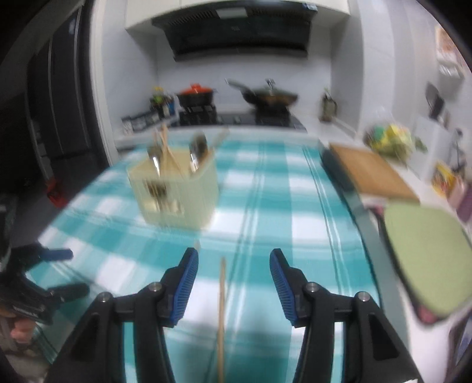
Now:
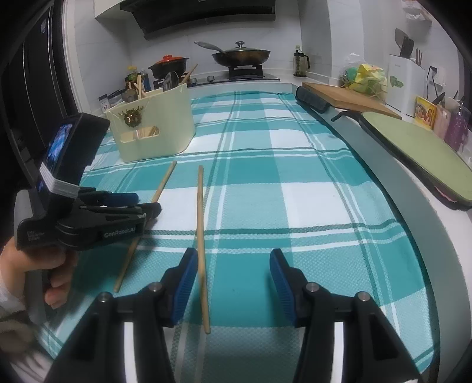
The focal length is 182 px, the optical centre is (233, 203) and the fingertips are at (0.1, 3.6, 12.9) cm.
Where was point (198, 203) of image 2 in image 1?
[220, 305]
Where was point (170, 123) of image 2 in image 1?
[195, 204]
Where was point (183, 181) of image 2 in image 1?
[206, 270]
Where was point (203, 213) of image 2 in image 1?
[223, 315]
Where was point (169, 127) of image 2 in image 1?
[193, 207]
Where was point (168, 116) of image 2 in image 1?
[193, 198]
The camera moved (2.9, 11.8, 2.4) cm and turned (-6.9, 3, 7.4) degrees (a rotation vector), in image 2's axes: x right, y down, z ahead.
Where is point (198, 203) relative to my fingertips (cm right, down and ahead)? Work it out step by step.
In image 1: (220, 305)
Lens distortion: too large to triangulate
Estimated depth ≈ 22.2 cm
Right of the camera = (x − centre x) × depth ÷ focal length = (198 − 233) × 22.2 ÷ 182 = -4.3 cm
Down from the camera = (y − centre y) × depth ÷ focal length = (203 − 203) × 22.2 ÷ 182 = 0.0 cm
Offset = (right, down, depth) − fingertips = (-4.3, 0.0, 22.2) − (0.1, 3.6, 12.9) = (-4.4, -3.6, 9.3) cm
Between the fingers? no
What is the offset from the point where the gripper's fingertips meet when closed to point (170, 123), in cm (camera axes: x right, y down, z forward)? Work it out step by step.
In image 1: (195, 204)
Lens distortion: too large to triangulate
Estimated depth ≈ 28.6 cm
Right of the camera ≈ -11.1 cm
Down from the camera ≈ -14.2 cm
Offset = (right, down, depth) − fingertips = (-11.1, -14.2, 28.6) − (0.1, 3.6, 12.9) = (-11.2, -17.8, 15.7) cm
Between the fingers? no
